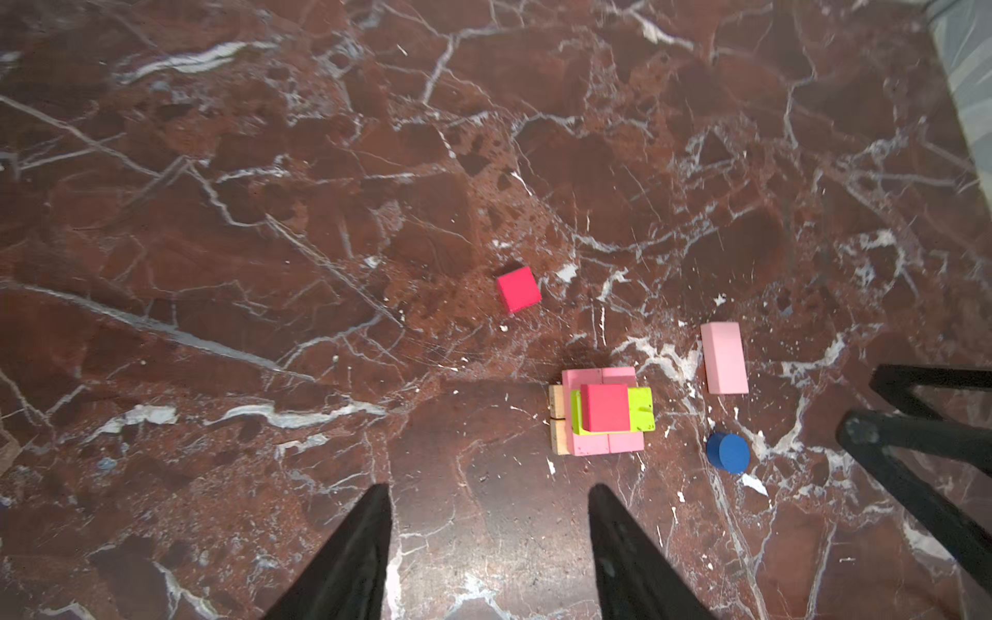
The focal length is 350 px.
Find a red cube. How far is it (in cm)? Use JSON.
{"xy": [604, 399], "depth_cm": 24.3}
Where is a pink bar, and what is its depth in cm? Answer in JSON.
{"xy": [721, 334], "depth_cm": 31.9}
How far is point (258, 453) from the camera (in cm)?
25.5
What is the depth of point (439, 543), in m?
0.263
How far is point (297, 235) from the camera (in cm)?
28.9
